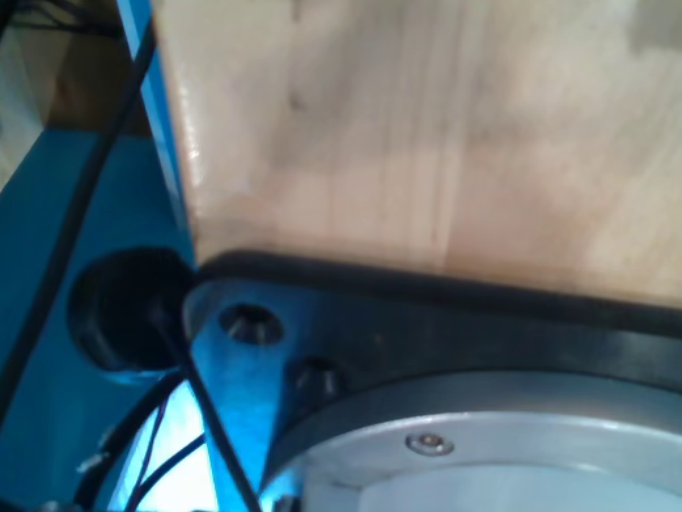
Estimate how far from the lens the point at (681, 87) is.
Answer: 10.0 cm
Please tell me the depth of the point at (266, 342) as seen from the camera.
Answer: 14.4 cm
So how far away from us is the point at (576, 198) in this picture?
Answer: 11.6 cm
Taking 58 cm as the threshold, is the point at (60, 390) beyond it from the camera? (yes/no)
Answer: yes
